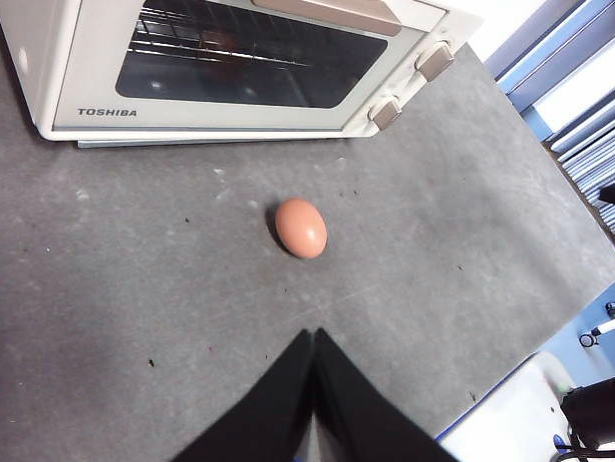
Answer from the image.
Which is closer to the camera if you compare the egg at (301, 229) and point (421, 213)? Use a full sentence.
Of the egg at (301, 229) and point (421, 213), the shallower in depth is the egg at (301, 229).

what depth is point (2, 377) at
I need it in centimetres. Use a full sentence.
The camera is separated from point (2, 377) by 25.9 centimetres.

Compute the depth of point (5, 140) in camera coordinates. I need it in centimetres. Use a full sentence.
From the viewpoint of this photo, point (5, 140) is 33.1 centimetres away.

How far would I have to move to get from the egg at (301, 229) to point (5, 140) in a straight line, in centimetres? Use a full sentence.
From the egg at (301, 229) to point (5, 140) it is 23.4 centimetres.

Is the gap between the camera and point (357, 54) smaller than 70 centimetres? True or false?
true

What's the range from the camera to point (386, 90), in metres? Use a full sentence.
The camera is separated from point (386, 90) by 0.469 metres.

